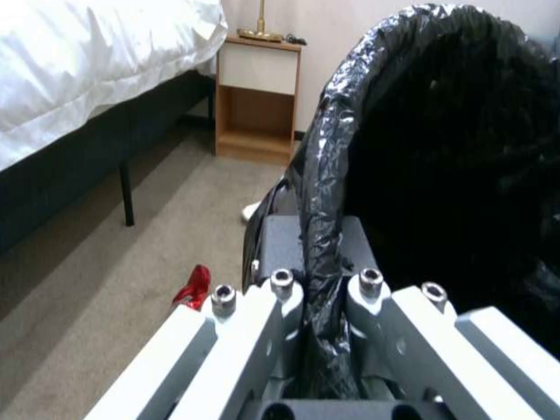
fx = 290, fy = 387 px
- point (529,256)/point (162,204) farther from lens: point (162,204)
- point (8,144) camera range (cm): 44
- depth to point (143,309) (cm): 71
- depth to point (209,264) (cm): 87
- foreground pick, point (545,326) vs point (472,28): point (472,28)
